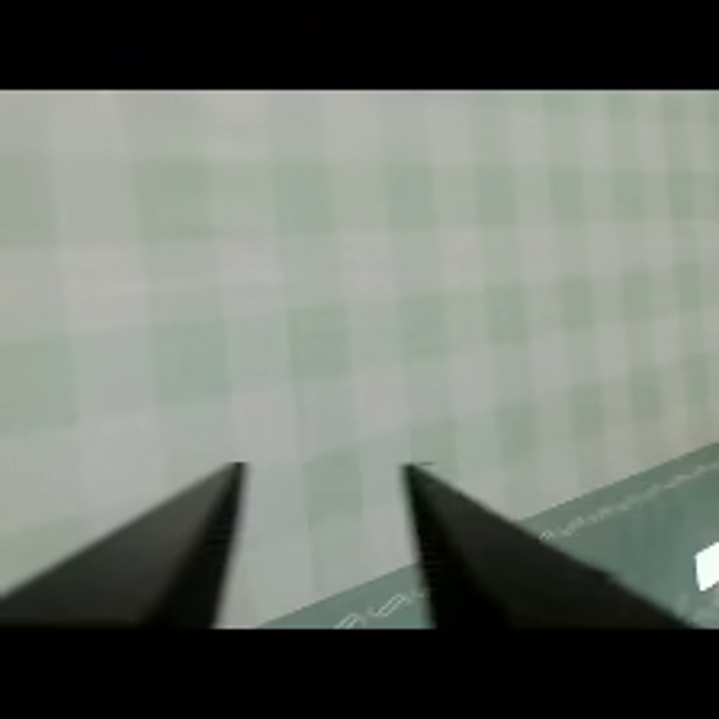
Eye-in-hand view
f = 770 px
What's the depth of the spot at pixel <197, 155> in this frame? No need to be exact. About 15 in
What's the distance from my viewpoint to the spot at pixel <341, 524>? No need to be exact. About 16 in
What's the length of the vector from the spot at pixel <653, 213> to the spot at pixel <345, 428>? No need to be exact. About 13 in
